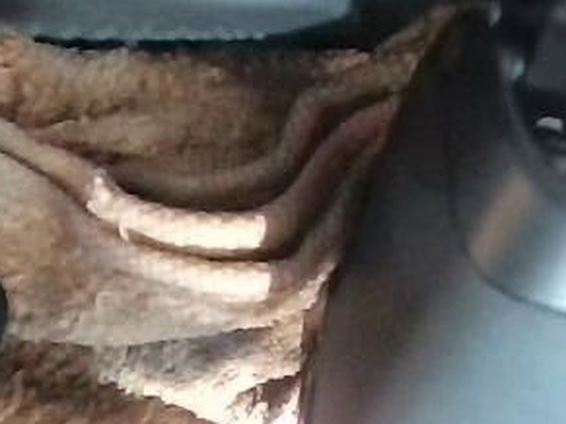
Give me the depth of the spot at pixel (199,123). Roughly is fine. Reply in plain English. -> About 9 centimeters.
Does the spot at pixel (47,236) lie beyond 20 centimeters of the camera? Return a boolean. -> false
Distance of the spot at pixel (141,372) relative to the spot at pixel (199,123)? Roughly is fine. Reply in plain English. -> Looks like 4 centimeters.
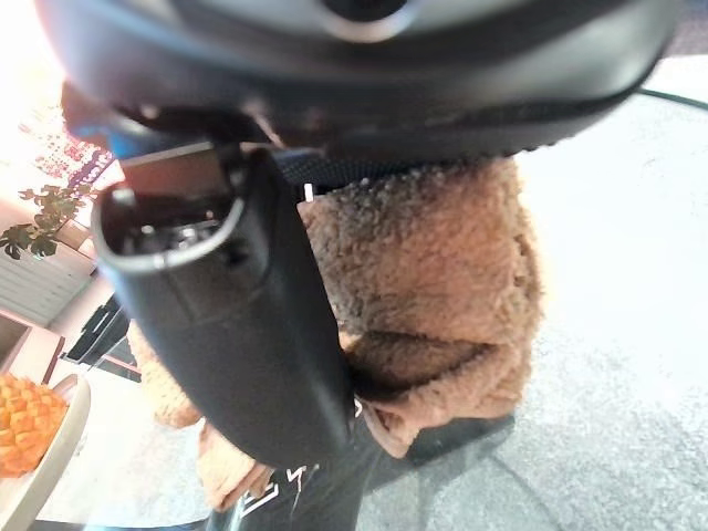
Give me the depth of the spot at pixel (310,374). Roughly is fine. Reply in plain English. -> About 7 centimeters.
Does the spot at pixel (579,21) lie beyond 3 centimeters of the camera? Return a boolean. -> true
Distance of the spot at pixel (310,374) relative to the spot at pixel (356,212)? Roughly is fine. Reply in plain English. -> Looks like 4 centimeters.
